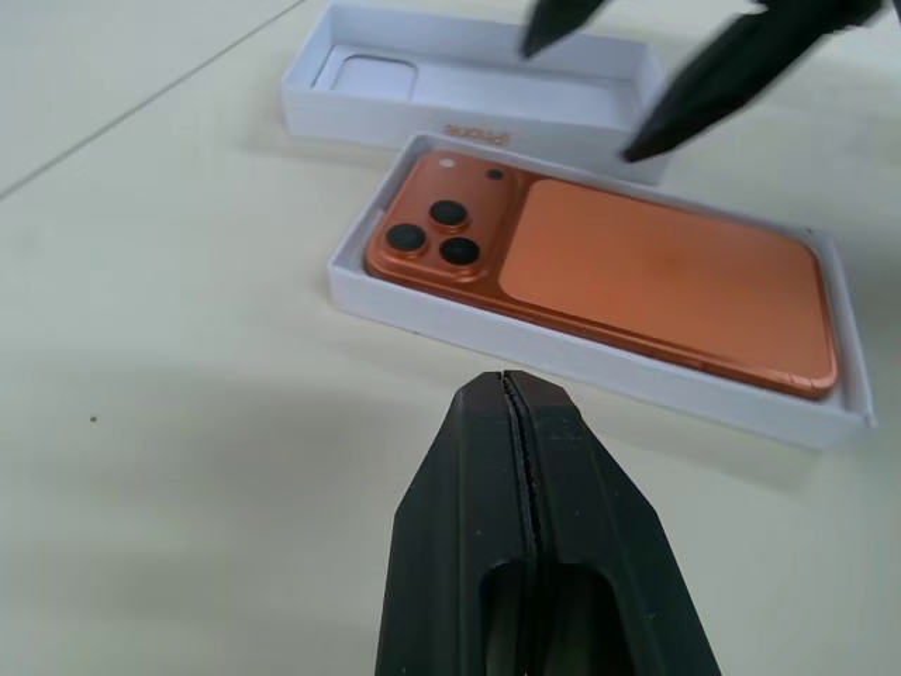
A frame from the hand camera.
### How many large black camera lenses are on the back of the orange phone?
There are three large camera lenses.

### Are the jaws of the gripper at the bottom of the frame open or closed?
The jaws at the bottom are closed together.

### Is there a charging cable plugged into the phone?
No, no cable is plugged in.

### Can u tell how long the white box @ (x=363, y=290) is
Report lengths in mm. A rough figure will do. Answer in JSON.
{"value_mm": 175}

